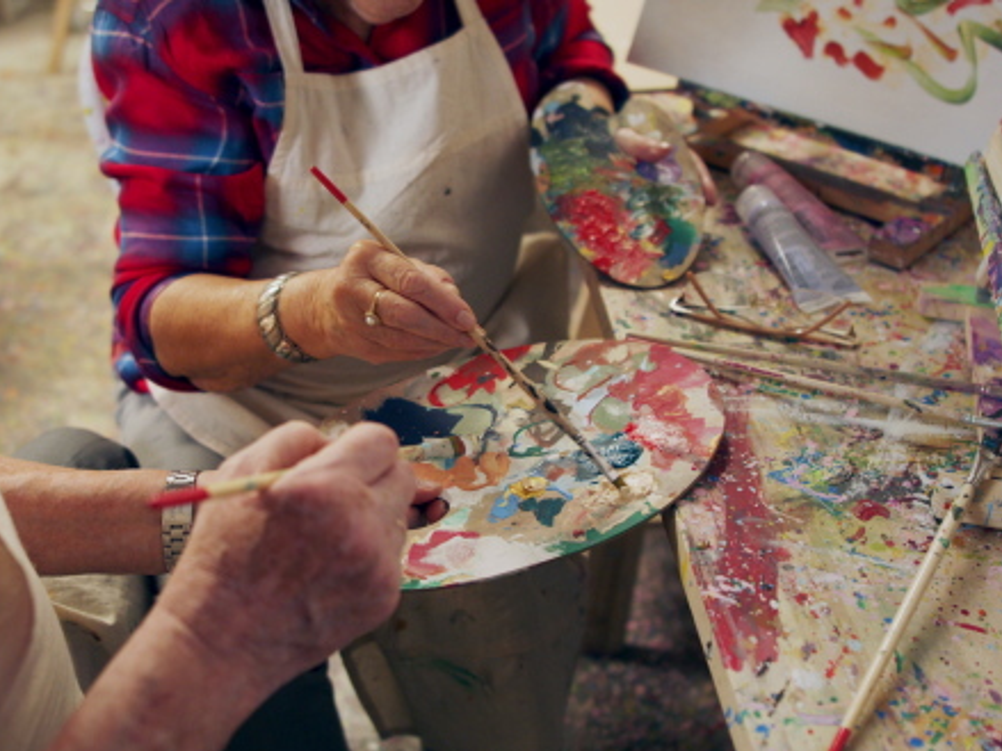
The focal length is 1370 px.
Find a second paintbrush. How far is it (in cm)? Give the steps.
Pixel: (487, 345)
Endpoints: (313, 167), (624, 489)
Size in pixels = sqrt((624 - 313)^2 + (489 - 167)^2) = 448 px
Physical size ≈ 30.3 cm
Depth = focal length * physical size / size in pixels = 1370 * 30.3 / 448 = 92.7 cm
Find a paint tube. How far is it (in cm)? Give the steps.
Pixel: (795, 252)
Endpoints: (742, 190), (838, 302)
Size in pixels = sqrt((838 - 742)^2 + (302 - 190)^2) = 148 px
Physical size ≈ 11.5 cm
Depth = focal length * physical size / size in pixels = 1370 * 11.5 / 148 = 106.5 cm
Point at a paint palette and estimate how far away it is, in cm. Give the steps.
Pixel: (544, 464)
Endpoints: (325, 428), (717, 400)
Size in pixels = sqrt((717 - 325)^2 + (428 - 400)^2) = 393 px
Physical size ≈ 26.1 cm
Depth = focal length * physical size / size in pixels = 1370 * 26.1 / 393 = 91.0 cm
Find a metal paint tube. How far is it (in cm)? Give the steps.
Pixel: (800, 206)
Endpoints: (738, 156), (866, 256)
Size in pixels = sqrt((866 - 738)^2 + (256 - 156)^2) = 162 px
Physical size ≈ 13.3 cm
Depth = focal length * physical size / size in pixels = 1370 * 13.3 / 162 = 112.5 cm
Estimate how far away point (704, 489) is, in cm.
86.6
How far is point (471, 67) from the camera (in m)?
1.08
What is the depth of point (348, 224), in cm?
104.2
